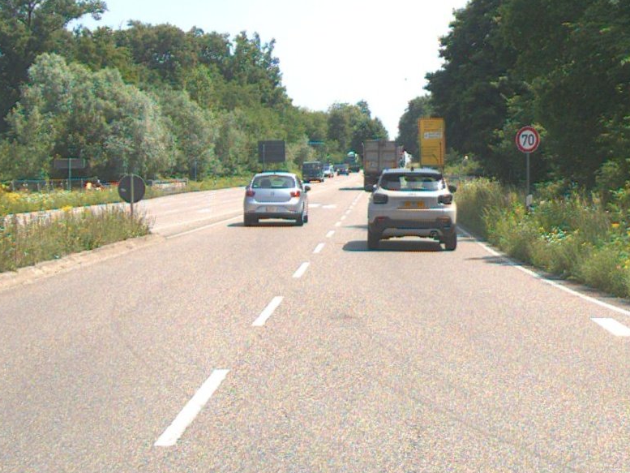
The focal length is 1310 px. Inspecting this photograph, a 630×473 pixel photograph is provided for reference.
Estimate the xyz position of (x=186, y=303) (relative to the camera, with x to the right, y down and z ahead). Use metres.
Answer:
(-1.49, 0.74, 15.49)

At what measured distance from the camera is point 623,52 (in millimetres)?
27767

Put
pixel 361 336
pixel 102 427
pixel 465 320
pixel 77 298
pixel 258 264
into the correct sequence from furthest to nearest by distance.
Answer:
pixel 258 264, pixel 77 298, pixel 465 320, pixel 361 336, pixel 102 427

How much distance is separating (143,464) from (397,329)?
625cm

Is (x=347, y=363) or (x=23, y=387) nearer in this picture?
(x=23, y=387)

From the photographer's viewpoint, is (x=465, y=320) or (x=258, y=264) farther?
(x=258, y=264)

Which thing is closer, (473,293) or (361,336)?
(361,336)

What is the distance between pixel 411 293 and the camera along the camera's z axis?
16.9 metres

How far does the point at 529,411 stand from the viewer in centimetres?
866

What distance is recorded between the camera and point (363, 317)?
558 inches

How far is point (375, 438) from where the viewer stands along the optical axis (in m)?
7.76

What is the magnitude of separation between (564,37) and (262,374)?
85.8 ft

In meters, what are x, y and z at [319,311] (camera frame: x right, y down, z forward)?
(0.06, 0.80, 14.65)

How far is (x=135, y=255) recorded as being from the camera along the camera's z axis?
24.0 m

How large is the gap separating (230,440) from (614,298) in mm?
9532

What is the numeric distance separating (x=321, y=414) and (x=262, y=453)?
1201 millimetres

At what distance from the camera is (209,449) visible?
24.5ft

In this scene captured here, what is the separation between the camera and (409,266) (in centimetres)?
2144

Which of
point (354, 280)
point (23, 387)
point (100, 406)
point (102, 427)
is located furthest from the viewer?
point (354, 280)

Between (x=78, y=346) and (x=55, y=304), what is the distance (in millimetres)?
3605

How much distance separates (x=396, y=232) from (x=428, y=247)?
2.67 meters

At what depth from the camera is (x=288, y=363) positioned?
35.2ft

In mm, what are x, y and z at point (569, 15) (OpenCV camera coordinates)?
(7143, -5890, 36136)
